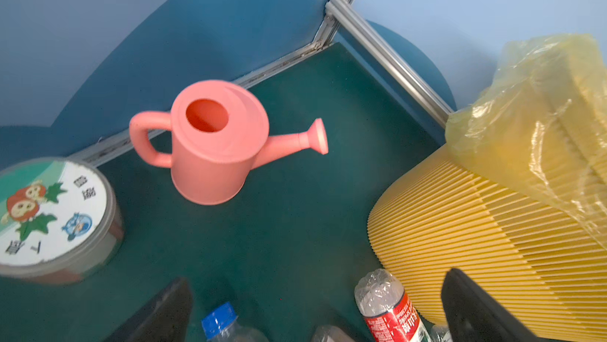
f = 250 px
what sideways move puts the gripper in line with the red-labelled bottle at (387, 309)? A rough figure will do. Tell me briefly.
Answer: From here, 4 inches to the right.
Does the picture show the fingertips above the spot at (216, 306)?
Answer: Yes.
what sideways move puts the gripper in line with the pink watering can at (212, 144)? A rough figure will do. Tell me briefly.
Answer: From here, 4 inches to the left.
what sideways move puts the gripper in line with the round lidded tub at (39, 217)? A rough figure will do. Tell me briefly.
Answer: From here, 8 inches to the left.
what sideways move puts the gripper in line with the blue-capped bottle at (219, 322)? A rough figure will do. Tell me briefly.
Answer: From here, 3 inches to the left.
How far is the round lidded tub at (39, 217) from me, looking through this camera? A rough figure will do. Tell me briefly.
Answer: Roughly 7 inches from the viewpoint.
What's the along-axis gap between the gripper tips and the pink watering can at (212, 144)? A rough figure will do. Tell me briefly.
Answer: Something like 6 inches.
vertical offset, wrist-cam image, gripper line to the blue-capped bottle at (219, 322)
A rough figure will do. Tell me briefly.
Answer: 6 inches down.
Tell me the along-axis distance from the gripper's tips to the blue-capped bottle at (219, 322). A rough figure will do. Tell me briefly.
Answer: Estimated 3 inches.
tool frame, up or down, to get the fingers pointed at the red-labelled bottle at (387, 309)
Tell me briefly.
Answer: It's down.
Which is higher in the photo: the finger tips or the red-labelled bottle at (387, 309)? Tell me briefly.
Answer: The finger tips are higher in the photo.
